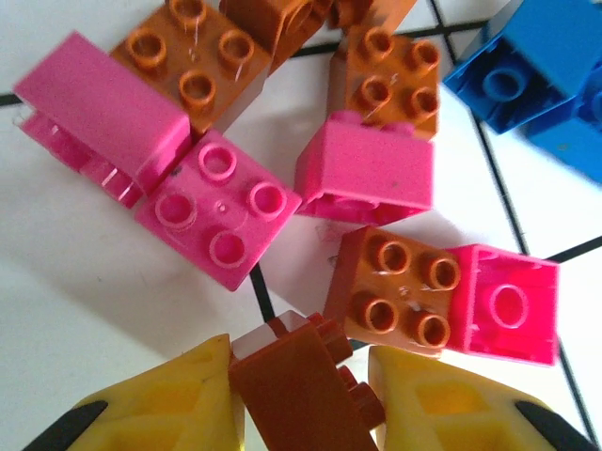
Operator: What's the camera depth reading for pixel (x=208, y=380)? Report lengths in cm. Reply in plain English.
Robot: The distance between the lens and pixel (x=208, y=380) is 7.2 cm.
Operator: Work out whether pixel (x=579, y=113) or pixel (x=463, y=404) is the more distant one. Reply in plain English.
Robot: In this photo, of pixel (x=579, y=113) and pixel (x=463, y=404), the more distant one is pixel (x=579, y=113).
Operator: If you measured straight from pixel (x=496, y=161) to pixel (x=379, y=273) with a ruler, what would you get? Report lengths in cm. Reply in plain English.
Robot: The vector from pixel (x=496, y=161) to pixel (x=379, y=273) has a length of 7.8 cm.
Operator: How far away does pixel (x=379, y=273) sit from the point where this was shot? Report lengths in cm. Reply in plain English.
Robot: The estimated depth of pixel (x=379, y=273) from the camera is 10.4 cm.
Operator: In this picture, how far from the camera is pixel (x=213, y=72)? Report lengths in cm. Reply in plain English.
Robot: Measured from the camera, pixel (x=213, y=72) is 10.0 cm away.
Operator: Range to pixel (x=74, y=152)? Report lengths in cm. Reply in plain English.
Robot: From the lens, pixel (x=74, y=152) is about 9.3 cm away.
